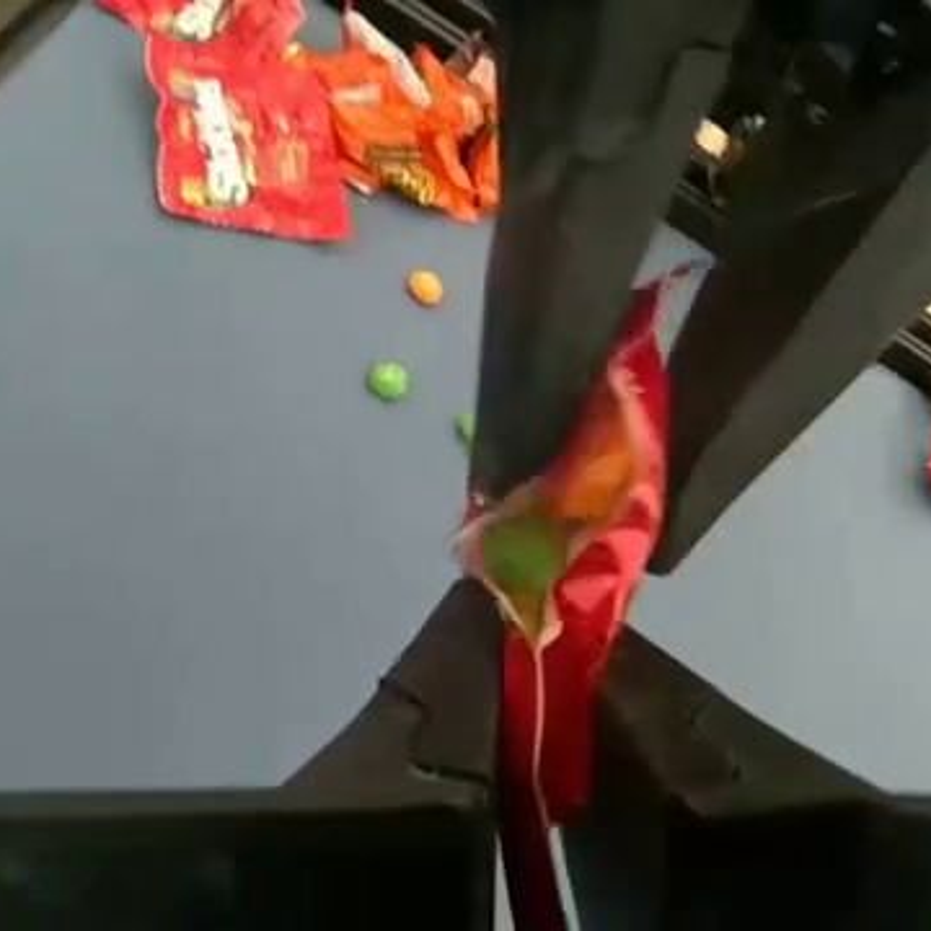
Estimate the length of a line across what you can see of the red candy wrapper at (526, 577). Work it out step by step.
Real size ≈ 1.8 cm
Edge pixels: (463, 562), (629, 603)
Apparent size = √((629 - 463)² + (603 - 562)²) = 171 px
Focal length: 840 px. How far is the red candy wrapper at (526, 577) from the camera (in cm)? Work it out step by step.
Depth = focal length · real size / apparent size = 840 · 1.8 / 171 = 8.8 cm
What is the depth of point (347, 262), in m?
0.331
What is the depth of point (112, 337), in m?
0.254
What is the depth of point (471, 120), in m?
0.386
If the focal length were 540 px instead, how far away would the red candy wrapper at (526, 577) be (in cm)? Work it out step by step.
Depth = focal length · real size / apparent size = 540 · 1.8 / 171 = 5.7 cm
